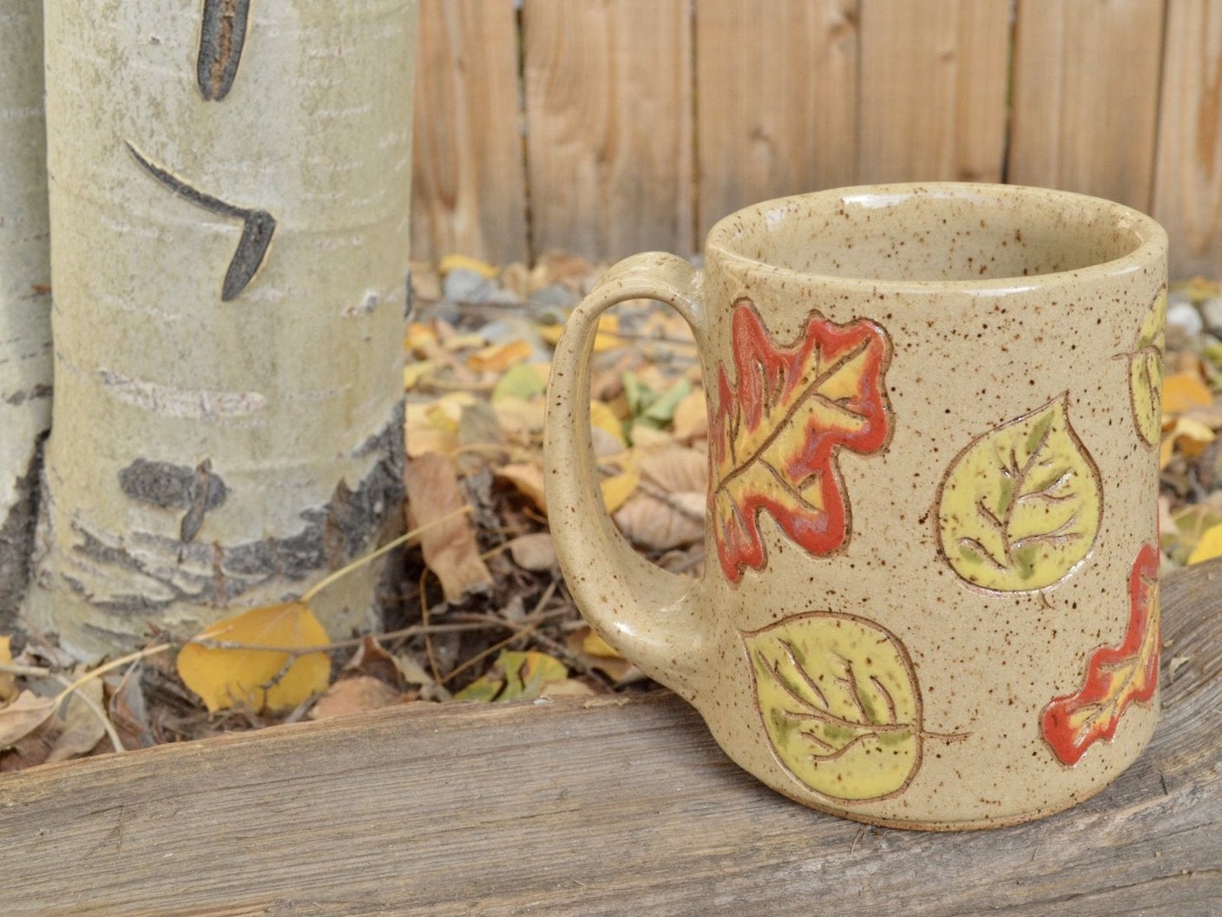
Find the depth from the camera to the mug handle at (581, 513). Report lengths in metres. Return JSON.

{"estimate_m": 0.472}

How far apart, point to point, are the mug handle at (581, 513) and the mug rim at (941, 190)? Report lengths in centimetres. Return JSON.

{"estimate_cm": 9.7}

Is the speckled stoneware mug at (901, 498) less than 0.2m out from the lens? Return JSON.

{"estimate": false}

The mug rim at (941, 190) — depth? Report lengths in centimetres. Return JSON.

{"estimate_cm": 46.8}

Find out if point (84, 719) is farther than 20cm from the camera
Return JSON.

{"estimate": true}

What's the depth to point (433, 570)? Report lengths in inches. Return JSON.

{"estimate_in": 22.3}

